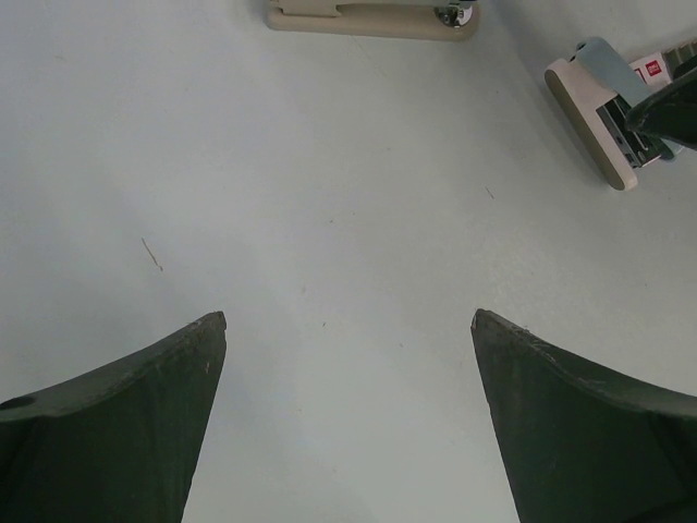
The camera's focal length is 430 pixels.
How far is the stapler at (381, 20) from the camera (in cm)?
31.2
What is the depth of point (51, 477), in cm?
6.4
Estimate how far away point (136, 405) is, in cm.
8.7
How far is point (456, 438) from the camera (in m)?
0.299
